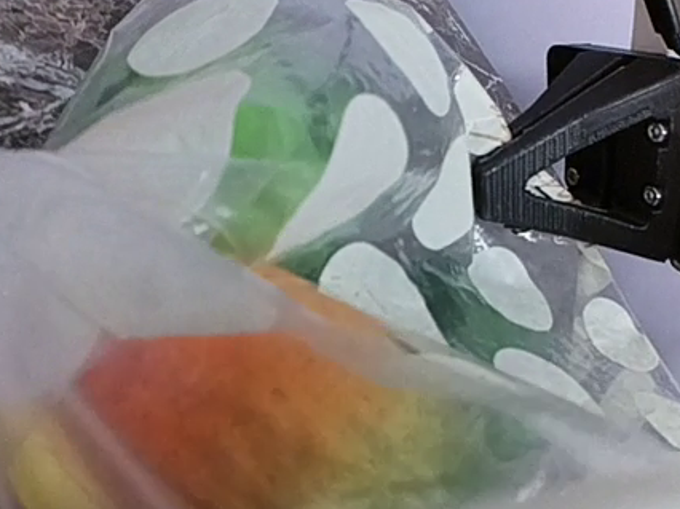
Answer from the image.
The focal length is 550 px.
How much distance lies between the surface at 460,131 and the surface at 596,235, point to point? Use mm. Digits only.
58

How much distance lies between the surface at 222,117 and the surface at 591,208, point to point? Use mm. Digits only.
116

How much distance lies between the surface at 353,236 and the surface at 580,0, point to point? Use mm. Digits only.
631

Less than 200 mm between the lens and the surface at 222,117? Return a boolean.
true

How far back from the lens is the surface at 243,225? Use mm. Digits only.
110

